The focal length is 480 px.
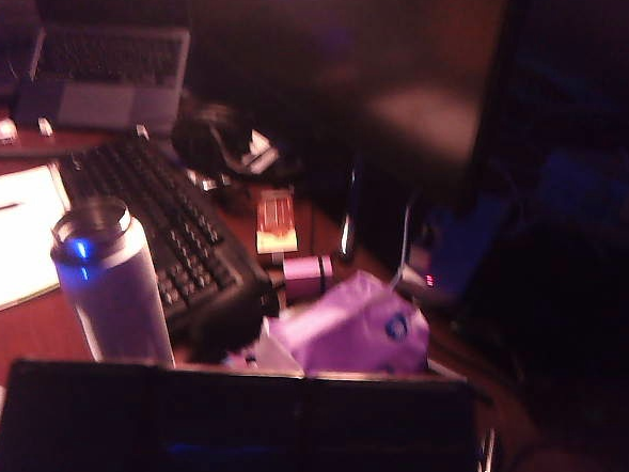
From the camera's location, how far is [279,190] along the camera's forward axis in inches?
28.62

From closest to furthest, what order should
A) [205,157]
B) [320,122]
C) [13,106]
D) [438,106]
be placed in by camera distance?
[438,106]
[320,122]
[205,157]
[13,106]

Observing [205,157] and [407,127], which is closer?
[407,127]

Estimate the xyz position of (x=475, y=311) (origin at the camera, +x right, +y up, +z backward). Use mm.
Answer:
(180, -84, -543)

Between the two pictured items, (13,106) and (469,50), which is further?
(13,106)

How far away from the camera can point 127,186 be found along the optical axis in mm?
714

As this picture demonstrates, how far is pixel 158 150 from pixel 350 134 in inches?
13.70

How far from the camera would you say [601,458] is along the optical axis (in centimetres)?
41.8

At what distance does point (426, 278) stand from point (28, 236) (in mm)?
517

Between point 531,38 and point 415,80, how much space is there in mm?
632

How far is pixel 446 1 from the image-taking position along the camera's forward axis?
40.5cm

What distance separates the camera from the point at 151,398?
0.061m

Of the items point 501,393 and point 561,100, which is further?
point 561,100

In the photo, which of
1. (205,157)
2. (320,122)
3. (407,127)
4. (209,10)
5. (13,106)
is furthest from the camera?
(13,106)

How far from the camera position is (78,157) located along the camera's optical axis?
2.566ft

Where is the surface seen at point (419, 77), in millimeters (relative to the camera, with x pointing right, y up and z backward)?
(99, 151, -460)

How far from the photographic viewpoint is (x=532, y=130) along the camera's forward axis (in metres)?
0.906

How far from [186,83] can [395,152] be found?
1.925ft

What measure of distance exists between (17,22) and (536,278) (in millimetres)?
1203

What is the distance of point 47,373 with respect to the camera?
6.1 cm

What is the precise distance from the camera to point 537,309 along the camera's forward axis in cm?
54.7

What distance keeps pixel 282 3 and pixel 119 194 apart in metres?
0.347

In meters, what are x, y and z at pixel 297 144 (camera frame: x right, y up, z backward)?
(-0.028, 0.148, -0.787)
